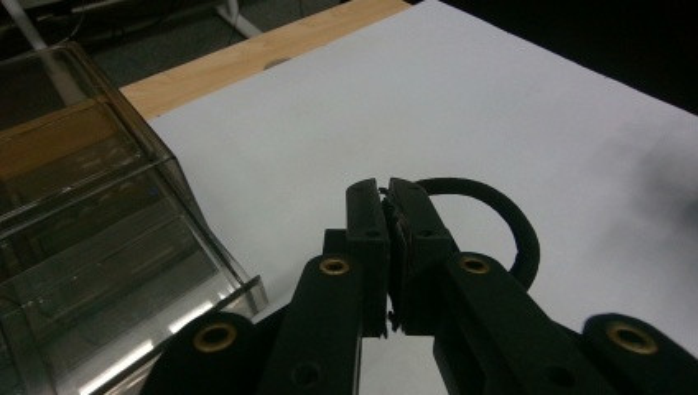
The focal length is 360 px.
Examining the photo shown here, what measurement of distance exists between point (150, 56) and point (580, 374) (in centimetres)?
180.4

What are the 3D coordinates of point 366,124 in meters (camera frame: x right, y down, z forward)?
(0.016, -0.069, 0.336)

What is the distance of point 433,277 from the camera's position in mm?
79

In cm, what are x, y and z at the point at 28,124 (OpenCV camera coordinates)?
(-20.1, -4.6, 22.2)

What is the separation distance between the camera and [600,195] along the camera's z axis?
0.293 m

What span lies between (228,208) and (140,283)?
8.7 centimetres

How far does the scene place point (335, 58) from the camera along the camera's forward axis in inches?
15.88

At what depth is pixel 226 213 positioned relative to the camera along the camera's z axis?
26.9 centimetres

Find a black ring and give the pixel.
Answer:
[502, 223]

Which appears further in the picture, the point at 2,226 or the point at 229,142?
the point at 229,142

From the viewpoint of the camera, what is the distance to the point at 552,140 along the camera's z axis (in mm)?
331

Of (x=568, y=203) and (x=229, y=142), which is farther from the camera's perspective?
(x=229, y=142)

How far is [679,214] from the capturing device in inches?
11.11

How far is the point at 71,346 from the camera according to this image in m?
0.190

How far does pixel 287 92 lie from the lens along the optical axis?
1.185ft

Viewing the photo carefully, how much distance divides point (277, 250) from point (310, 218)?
0.116 ft

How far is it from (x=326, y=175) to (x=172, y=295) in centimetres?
14.3

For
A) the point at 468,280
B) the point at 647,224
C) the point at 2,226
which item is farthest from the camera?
the point at 647,224
